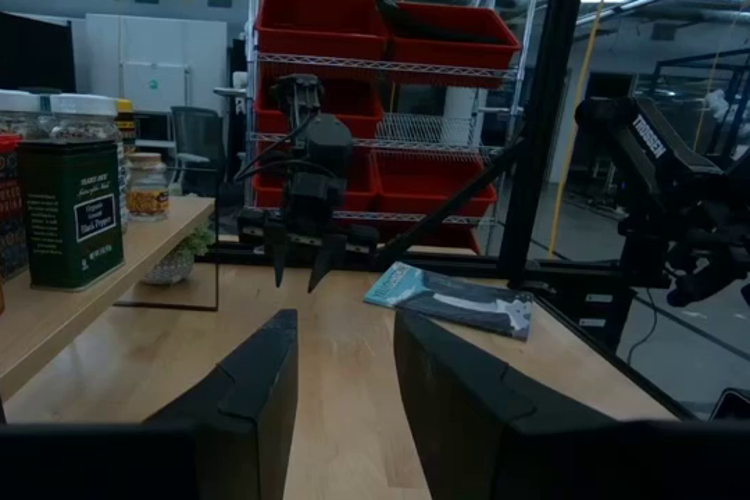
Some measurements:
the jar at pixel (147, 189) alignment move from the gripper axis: Left 15.8 cm, then down 2.7 cm.
